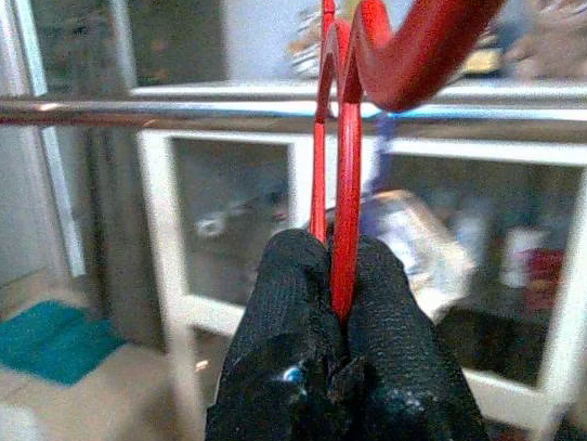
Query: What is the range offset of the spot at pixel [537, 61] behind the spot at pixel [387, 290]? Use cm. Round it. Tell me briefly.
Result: Something like 60 cm.
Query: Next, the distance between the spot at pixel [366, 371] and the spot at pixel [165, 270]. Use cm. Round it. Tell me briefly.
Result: 83 cm
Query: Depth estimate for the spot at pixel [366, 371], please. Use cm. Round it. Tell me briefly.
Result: About 6 cm from the camera.
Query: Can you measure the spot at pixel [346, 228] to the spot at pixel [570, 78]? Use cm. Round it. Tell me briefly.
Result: Best guess: 75 cm.
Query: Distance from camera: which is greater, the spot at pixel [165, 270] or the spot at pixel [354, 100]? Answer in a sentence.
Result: The spot at pixel [165, 270] is the more distant one.
